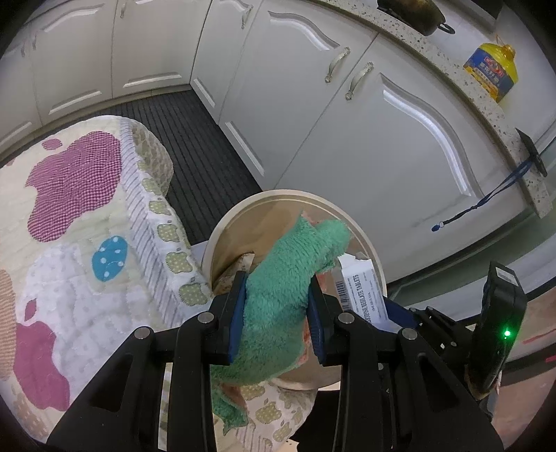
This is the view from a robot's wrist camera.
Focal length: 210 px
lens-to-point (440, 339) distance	13.3 centimetres.
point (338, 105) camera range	42.1 centimetres.
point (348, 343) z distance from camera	6.5 centimetres.
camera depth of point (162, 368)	6.1 centimetres.
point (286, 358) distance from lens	10.3 centimetres.
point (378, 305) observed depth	18.4 centimetres.
